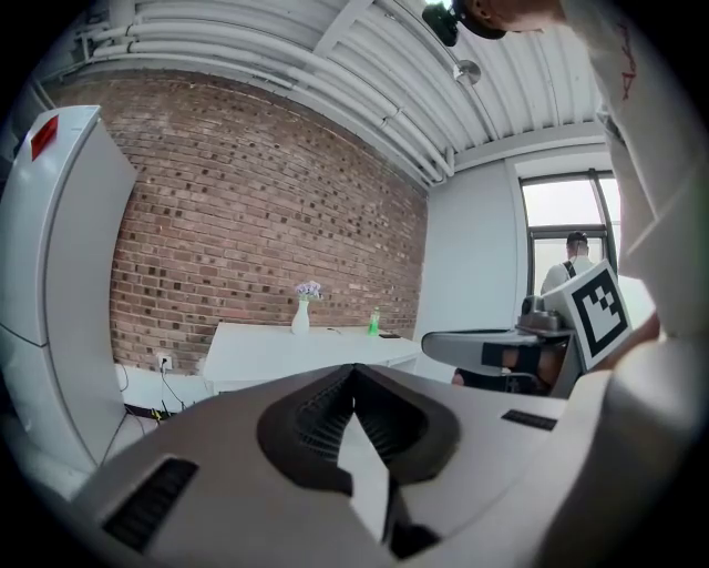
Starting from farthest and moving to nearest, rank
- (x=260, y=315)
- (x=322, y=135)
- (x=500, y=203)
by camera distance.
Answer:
(x=500, y=203) > (x=322, y=135) > (x=260, y=315)

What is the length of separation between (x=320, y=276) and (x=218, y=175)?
964mm

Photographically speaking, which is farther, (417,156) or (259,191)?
(417,156)

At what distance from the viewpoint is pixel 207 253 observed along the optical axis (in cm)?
77.8

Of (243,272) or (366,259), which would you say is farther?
(366,259)

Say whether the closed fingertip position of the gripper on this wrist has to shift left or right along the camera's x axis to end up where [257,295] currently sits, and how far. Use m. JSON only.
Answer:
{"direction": "left", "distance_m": 0.620}

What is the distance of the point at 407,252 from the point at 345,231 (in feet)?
2.682

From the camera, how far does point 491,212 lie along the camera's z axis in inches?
55.70

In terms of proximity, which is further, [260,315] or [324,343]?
[260,315]

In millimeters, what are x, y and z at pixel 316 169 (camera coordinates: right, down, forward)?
(-298, -882, 1129)

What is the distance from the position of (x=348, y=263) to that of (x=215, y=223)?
38.20 inches

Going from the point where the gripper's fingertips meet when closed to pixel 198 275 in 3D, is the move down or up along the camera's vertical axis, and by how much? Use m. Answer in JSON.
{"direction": "up", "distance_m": 0.099}

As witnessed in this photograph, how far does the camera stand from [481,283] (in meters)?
1.456

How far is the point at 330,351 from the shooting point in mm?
787

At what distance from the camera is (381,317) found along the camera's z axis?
1.613 m

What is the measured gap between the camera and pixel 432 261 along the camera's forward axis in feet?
6.317

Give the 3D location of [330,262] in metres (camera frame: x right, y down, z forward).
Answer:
(-0.185, -0.162, 1.260)

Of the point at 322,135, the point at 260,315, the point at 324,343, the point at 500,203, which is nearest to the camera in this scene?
the point at 324,343

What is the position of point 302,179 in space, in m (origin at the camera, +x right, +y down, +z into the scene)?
(-0.379, -0.762, 1.079)

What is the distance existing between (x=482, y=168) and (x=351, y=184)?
1643 mm

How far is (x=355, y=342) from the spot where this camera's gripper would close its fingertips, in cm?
93.3

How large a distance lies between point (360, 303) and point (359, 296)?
6.0cm

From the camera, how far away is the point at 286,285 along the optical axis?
107.3cm

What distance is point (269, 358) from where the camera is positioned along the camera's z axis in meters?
0.571

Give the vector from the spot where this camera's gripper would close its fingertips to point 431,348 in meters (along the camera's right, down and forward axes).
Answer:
(0.064, 0.008, 0.034)

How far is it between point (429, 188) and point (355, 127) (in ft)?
4.303

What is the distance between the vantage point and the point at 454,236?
1734 mm
